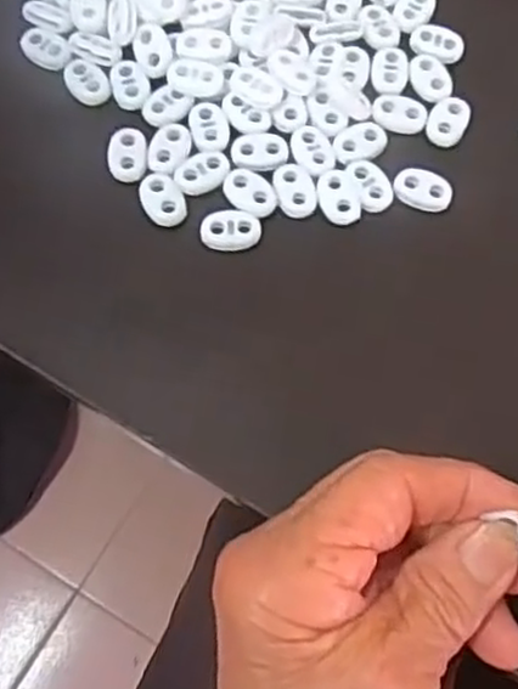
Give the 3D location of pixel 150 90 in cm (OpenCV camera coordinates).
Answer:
(-4.4, -10.3, 34.1)

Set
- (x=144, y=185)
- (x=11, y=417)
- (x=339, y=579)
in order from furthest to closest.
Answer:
(x=11, y=417)
(x=144, y=185)
(x=339, y=579)

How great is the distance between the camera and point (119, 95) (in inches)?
13.39

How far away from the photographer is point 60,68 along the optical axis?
34.3 cm

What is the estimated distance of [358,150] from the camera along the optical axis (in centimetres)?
33.4

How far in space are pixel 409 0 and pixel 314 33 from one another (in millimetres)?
47

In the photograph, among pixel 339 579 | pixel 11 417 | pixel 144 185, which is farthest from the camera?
pixel 11 417

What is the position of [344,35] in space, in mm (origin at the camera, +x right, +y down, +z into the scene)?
(36, -129, 348)

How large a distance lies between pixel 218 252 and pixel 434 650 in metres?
0.162

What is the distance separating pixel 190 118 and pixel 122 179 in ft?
0.124

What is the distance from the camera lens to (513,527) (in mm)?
231

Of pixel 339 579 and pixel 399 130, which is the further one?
pixel 399 130

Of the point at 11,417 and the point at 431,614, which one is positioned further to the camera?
the point at 11,417

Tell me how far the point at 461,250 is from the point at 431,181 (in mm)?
29

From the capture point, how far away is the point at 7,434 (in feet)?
3.372

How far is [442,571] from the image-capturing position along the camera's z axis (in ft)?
0.750

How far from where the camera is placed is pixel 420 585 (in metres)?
0.226

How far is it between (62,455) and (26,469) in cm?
4.5

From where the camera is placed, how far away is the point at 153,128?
1.100ft

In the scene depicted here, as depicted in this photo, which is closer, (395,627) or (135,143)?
(395,627)

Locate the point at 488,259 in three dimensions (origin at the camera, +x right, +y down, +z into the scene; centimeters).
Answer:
(8.9, -3.3, 33.0)

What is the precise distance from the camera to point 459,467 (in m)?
0.229

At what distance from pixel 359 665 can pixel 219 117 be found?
21.6 centimetres
